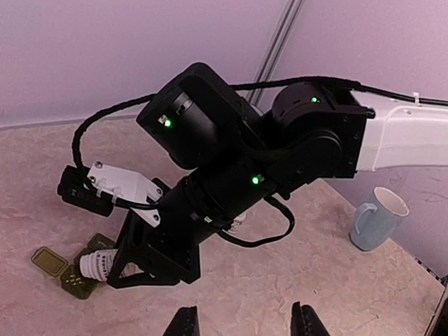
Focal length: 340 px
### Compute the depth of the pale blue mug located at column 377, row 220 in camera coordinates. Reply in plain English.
Along the camera's viewing axis, the pale blue mug located at column 377, row 220 is 0.561 m out.

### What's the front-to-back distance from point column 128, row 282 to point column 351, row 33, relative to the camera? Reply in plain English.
Behind point column 128, row 282, at a greater camera distance, sits point column 351, row 33, by 0.427 m.

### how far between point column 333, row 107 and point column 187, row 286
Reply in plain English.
From point column 333, row 107 to point column 187, row 286 it is 0.302 m.

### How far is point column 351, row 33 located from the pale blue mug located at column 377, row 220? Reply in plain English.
The distance from point column 351, row 33 to the pale blue mug located at column 377, row 220 is 0.472 m.

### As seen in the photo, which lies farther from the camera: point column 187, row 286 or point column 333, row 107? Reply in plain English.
Comparing point column 187, row 286 with point column 333, row 107, the object at greater depth is point column 187, row 286.

